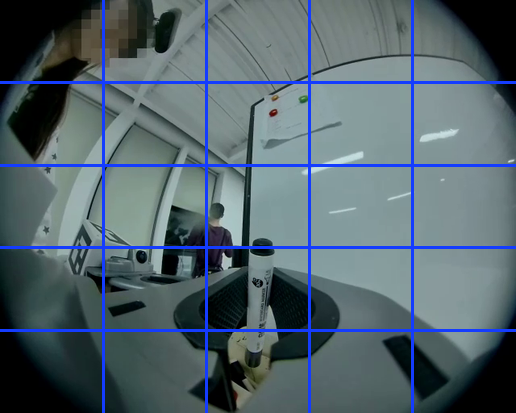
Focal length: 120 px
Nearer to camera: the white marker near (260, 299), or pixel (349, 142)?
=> the white marker near (260, 299)
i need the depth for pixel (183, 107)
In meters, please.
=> approximately 1.251 m
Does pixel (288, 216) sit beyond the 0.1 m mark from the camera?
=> yes
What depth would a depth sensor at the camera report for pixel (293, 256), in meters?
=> approximately 0.182 m
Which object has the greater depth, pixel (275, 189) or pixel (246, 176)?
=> pixel (246, 176)
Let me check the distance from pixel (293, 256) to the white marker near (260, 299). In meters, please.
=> approximately 0.115 m
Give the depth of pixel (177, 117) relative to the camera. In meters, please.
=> approximately 1.342 m
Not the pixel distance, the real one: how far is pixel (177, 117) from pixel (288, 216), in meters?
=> approximately 2.106 m
